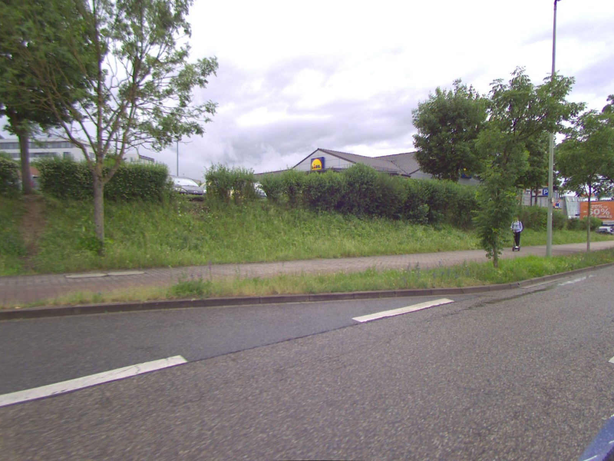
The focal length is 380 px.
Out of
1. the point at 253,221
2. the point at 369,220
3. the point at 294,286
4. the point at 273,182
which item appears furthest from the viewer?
the point at 369,220

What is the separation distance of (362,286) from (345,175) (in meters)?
13.2

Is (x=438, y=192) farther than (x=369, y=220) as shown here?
Yes

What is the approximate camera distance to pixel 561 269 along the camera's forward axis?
12903mm

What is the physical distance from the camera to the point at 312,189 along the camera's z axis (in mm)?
19133

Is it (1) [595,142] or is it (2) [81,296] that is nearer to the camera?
(2) [81,296]

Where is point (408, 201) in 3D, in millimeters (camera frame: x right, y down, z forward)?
(6386, -1727, 23823)

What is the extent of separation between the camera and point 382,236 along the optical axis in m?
19.6

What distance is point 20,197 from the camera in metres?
12.6

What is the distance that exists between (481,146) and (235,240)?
9278mm

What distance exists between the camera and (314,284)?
814 centimetres

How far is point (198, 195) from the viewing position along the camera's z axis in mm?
17784

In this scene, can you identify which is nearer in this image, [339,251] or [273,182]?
[339,251]

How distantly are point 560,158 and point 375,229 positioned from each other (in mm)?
9599

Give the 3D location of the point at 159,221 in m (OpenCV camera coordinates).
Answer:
(-5.41, -0.33, 14.25)

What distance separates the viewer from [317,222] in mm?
18535

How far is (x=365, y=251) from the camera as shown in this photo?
53.6ft

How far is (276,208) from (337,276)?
34.2ft

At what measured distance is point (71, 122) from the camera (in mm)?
9973

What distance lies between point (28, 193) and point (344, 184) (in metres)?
13.5

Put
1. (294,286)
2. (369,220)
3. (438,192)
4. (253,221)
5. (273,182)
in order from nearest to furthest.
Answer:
(294,286), (253,221), (273,182), (369,220), (438,192)

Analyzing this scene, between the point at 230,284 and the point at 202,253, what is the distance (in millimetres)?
5845

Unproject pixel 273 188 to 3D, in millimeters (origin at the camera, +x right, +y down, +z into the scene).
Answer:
(-1609, -1943, 18271)
